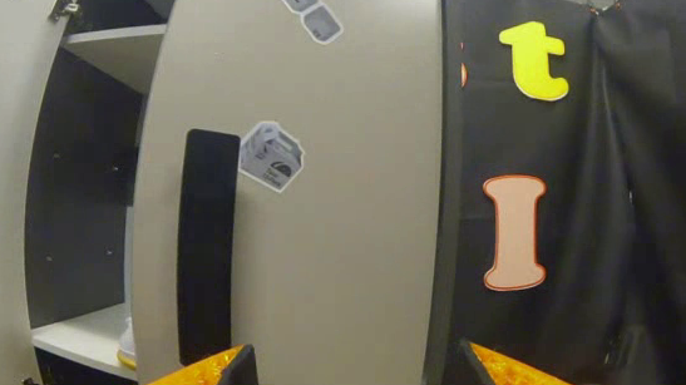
Estimate the distance that separates the surface at (128,4) and the surface at (502,10). [centimeters] 97.8cm.
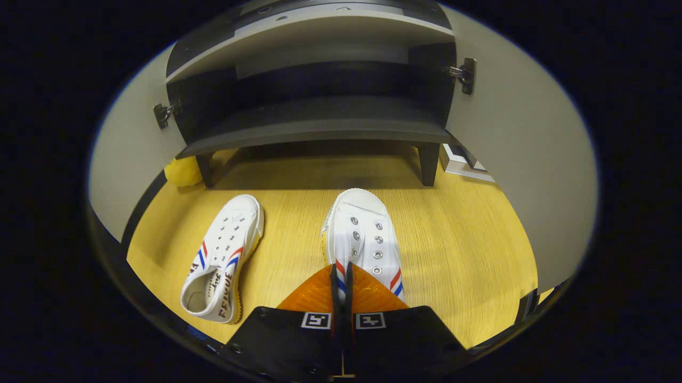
Estimate the distance that separates the surface at (204,161) and the surface at (348,314). [centimeters] 37.4cm.
